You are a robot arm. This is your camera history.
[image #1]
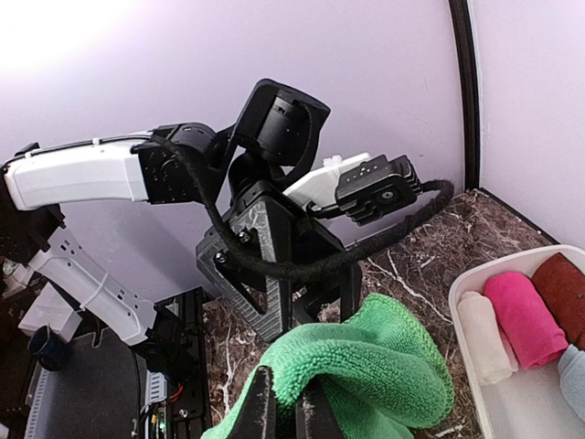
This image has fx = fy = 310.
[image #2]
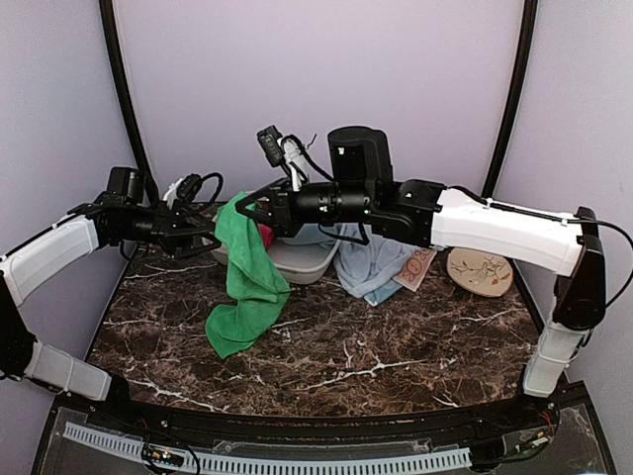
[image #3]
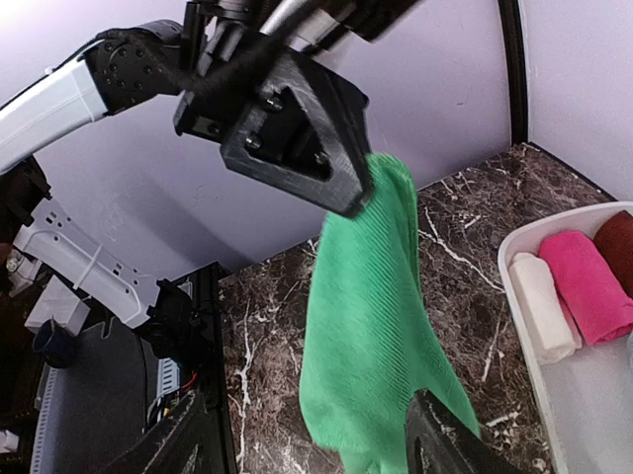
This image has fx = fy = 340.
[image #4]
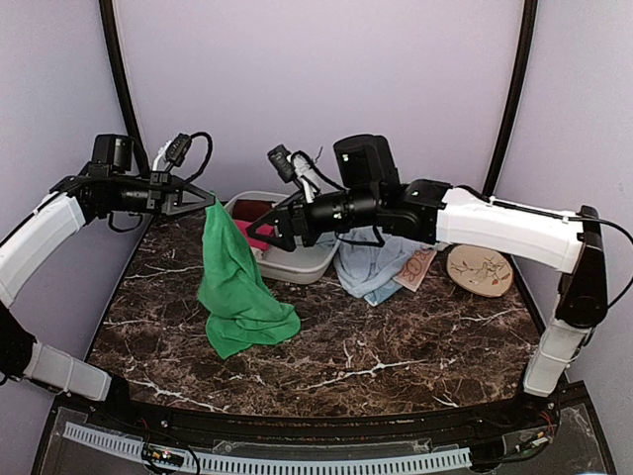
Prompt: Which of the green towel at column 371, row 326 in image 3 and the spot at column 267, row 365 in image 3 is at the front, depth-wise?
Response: the green towel at column 371, row 326 in image 3

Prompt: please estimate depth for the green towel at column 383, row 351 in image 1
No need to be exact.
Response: 0.09 m

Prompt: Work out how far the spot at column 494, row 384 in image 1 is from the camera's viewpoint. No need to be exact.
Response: 0.32 m

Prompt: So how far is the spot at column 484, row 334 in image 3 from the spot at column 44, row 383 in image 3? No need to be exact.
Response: 0.89 m

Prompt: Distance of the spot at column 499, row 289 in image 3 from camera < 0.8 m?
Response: yes

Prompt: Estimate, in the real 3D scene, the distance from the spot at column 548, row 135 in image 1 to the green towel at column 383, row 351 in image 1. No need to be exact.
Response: 0.60 m

